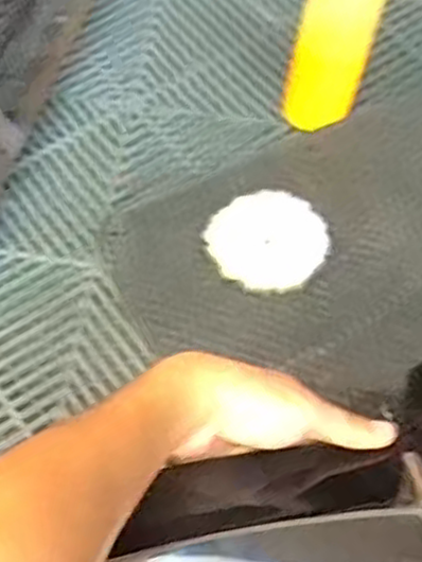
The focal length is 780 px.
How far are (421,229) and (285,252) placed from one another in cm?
13.0

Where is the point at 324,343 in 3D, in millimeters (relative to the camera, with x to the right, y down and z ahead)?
(95, 55, 679)

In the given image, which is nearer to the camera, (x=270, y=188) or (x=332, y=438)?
(x=332, y=438)

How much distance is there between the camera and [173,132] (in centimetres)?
80.6

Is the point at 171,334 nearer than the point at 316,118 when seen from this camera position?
Yes

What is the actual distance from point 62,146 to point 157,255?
0.529ft

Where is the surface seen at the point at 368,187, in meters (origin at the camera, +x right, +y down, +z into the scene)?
(0.140, -0.081, 0.763)

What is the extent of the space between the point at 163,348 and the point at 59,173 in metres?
0.216

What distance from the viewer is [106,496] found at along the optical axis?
335mm

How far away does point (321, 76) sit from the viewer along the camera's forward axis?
0.761 meters

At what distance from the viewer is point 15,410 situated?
634 millimetres

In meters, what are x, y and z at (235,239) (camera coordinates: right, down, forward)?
(0.020, -0.034, 0.705)

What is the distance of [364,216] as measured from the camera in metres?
0.749

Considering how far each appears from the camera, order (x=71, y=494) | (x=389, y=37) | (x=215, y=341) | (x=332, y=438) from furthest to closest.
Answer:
(x=389, y=37) > (x=215, y=341) > (x=332, y=438) > (x=71, y=494)

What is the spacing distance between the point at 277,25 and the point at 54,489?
68.6 centimetres

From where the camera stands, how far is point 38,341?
67.4 cm

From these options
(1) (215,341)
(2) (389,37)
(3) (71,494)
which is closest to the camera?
(3) (71,494)

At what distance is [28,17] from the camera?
2.764 feet

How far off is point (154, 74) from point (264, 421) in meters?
0.507

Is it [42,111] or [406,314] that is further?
[42,111]

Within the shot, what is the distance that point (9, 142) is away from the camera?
0.731 meters

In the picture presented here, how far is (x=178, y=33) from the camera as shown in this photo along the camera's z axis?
34.58 inches
